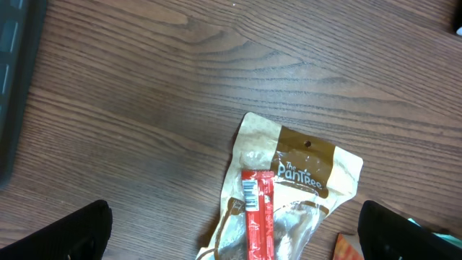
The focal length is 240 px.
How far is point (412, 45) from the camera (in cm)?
26.2
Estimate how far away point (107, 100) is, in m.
0.252
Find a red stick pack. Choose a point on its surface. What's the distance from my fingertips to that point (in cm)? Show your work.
Where the fingertips would meet: pixel (229, 214), depth ≈ 9.5 cm
Red stick pack: pixel (257, 179), depth ≈ 24.4 cm
Ahead = object depth − fingertip depth = 24.4 − 9.5 = 14.9 cm
Right of the fingertips ≈ 2.7 cm
Down from the fingertips ≈ 1.6 cm
Total distance = √(ahead² + right² + down²) = √(14.9² + 2.7² + 1.6²) = 15.2 cm
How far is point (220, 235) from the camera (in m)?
0.268
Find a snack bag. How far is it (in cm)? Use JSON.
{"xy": [315, 168], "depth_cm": 25.7}
